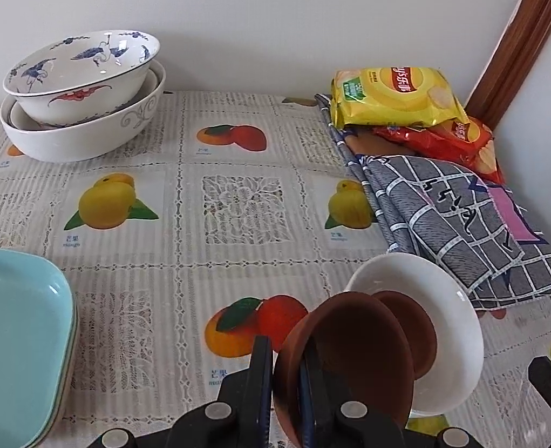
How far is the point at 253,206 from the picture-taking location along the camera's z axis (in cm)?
32.0

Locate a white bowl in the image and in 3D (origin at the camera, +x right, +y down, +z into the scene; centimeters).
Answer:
[455,319], at (14.4, 7.3, 23.0)

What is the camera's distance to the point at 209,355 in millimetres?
220

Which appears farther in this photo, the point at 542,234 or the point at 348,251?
the point at 542,234

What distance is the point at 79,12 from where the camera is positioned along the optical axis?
0.321 metres

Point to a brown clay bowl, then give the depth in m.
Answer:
[353, 362], 0.134 m

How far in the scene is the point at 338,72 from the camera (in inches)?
19.33

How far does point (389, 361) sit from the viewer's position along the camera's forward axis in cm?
13.1

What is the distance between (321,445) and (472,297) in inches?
10.91

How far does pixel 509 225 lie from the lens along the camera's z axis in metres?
0.355

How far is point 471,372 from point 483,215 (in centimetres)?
23.1

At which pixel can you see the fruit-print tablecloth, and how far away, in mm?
(234, 211), 313 mm

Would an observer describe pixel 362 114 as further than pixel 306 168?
Yes

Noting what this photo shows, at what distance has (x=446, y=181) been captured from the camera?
35.4 cm

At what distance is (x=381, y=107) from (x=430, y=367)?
31.6cm

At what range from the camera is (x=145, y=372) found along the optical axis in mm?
201

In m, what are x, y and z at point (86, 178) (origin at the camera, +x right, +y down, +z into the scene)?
(-0.191, -0.051, 0.296)

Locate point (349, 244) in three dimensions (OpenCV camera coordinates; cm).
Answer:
(7.2, 1.9, 31.6)

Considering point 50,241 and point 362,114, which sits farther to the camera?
point 362,114

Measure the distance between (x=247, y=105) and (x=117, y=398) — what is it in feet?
1.285
